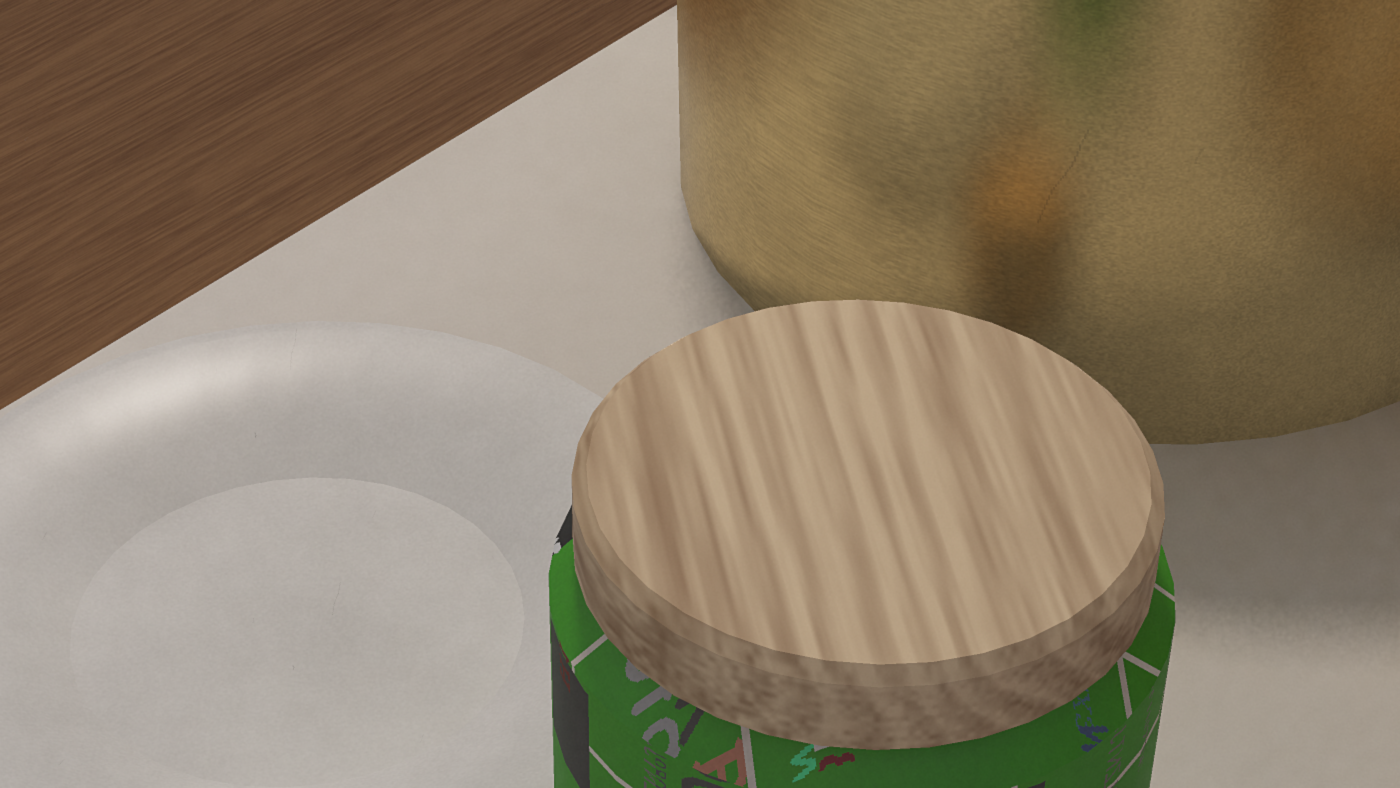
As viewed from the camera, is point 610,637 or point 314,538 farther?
point 314,538

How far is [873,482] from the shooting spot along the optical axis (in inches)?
15.32

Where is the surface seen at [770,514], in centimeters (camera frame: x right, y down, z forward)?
(0.9, 1.6, 38.4)

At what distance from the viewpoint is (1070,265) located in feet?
1.838

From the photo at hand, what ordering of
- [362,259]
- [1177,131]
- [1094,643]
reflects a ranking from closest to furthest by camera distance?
[1094,643], [1177,131], [362,259]

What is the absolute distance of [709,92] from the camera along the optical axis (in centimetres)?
60.6

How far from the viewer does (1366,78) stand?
53.5cm

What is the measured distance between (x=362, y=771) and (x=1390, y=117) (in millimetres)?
224

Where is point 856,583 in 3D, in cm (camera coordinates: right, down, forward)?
(2.0, 2.4, 37.3)

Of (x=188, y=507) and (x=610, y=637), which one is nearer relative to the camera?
(x=610, y=637)

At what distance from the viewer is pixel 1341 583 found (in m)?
0.554

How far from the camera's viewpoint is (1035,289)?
56.6 centimetres

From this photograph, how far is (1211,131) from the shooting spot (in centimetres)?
53.7

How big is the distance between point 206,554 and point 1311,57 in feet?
0.738

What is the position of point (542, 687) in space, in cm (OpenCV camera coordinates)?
(-2.8, 5.2, 51.7)

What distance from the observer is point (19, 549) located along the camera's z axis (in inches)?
21.31

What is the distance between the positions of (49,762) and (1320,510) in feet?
0.812

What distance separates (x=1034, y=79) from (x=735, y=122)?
8.2cm

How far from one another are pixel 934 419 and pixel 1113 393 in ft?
0.608

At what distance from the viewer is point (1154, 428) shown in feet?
1.915

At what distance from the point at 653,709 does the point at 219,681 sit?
0.166 metres

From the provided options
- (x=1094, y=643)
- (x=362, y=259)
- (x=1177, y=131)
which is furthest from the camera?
(x=362, y=259)
